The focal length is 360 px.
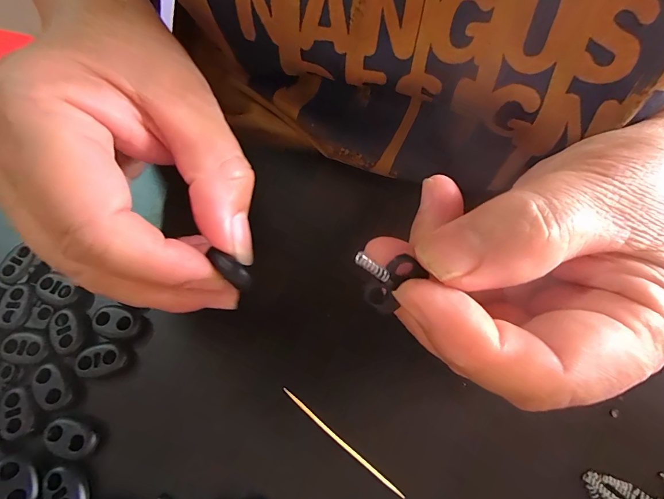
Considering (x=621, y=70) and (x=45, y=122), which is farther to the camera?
(x=621, y=70)

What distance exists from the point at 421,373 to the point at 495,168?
0.102 metres

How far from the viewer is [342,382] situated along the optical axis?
163mm

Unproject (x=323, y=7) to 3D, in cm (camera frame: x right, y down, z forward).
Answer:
(-0.3, -9.6, 14.4)

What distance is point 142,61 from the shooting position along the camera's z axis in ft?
0.377

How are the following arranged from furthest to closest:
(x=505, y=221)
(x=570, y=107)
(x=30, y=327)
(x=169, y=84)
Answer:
1. (x=30, y=327)
2. (x=570, y=107)
3. (x=169, y=84)
4. (x=505, y=221)

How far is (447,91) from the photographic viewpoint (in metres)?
0.150

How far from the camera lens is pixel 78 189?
9.2cm

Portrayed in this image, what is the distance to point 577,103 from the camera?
141 mm

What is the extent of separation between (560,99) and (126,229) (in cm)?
16.1

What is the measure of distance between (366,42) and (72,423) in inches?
7.78

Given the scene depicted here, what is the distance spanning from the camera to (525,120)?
0.483ft

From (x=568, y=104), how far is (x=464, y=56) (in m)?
0.045

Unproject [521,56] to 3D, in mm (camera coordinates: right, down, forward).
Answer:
(72, -73, 137)

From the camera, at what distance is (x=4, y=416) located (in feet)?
0.490

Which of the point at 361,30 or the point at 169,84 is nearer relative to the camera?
the point at 169,84

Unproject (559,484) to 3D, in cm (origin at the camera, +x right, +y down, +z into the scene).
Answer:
(9.2, 9.6, 14.7)

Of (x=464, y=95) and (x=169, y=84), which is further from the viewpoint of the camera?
(x=464, y=95)

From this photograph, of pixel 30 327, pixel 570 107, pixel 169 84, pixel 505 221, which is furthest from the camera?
pixel 30 327

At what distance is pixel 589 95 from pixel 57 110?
177 millimetres

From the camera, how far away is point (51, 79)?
0.095m

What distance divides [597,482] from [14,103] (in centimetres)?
23.1

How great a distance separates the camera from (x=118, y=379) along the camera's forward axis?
163mm
